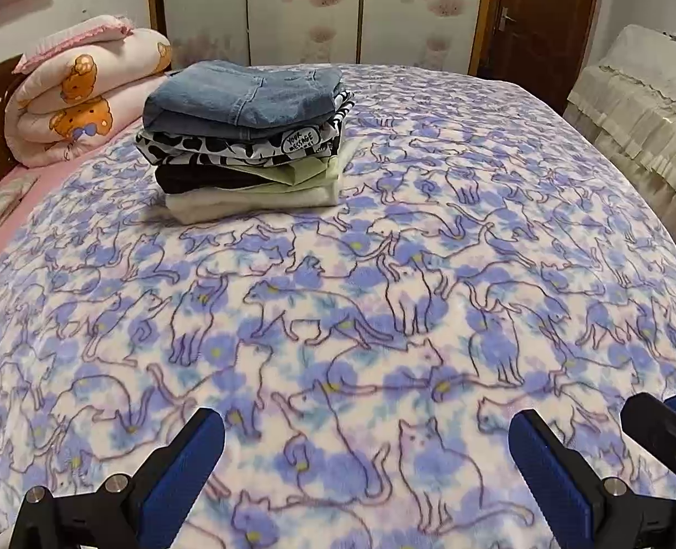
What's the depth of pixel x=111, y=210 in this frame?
530 millimetres
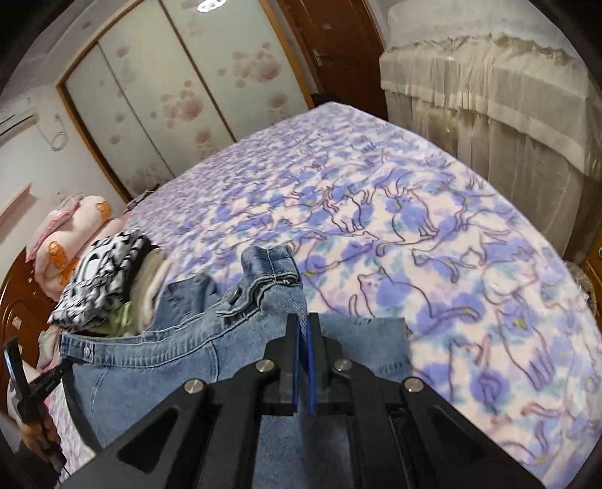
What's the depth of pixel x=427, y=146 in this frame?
418 millimetres
